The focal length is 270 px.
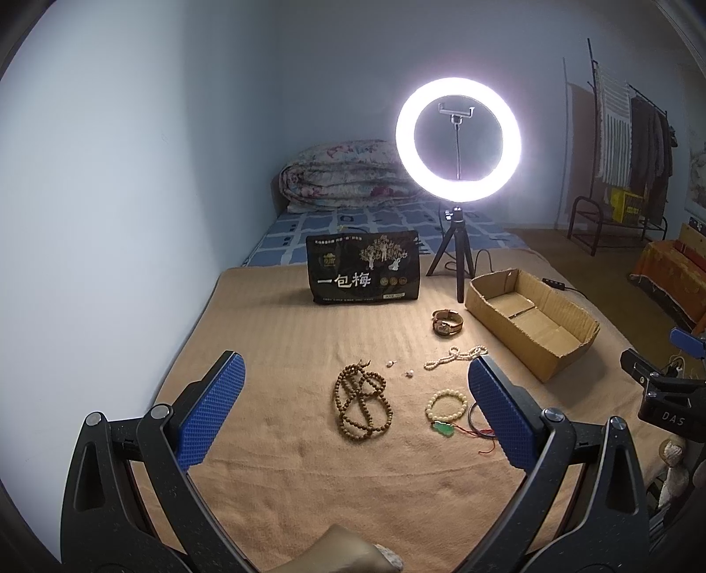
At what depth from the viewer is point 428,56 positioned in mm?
1258

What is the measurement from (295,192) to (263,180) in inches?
7.28

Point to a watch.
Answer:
(447, 321)

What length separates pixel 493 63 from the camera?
1250 millimetres

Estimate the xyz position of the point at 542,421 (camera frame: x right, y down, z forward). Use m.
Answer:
(0.059, 0.045, 0.061)

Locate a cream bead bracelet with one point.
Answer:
(445, 406)

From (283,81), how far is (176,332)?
1.561 meters

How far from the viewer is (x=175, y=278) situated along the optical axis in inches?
19.18

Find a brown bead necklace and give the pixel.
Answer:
(363, 404)

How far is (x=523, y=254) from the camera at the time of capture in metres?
0.756

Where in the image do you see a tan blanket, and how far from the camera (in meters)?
(281, 484), 0.253 meters

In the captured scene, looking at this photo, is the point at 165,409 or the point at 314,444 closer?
the point at 165,409

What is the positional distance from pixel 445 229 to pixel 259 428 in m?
0.916

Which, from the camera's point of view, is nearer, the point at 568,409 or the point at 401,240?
the point at 568,409

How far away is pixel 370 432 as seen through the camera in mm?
317

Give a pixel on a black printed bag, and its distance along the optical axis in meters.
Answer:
[363, 273], 0.570 meters

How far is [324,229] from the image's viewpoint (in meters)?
1.061

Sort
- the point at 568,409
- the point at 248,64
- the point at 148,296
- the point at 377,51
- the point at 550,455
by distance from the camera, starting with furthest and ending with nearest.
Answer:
1. the point at 377,51
2. the point at 248,64
3. the point at 148,296
4. the point at 568,409
5. the point at 550,455

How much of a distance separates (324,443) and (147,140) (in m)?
0.602

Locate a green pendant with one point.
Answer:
[443,427]

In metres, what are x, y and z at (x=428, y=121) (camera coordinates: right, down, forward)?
(0.148, -0.312, 0.465)

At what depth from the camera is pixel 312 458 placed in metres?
0.288

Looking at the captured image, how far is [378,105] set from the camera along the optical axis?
141.6 cm
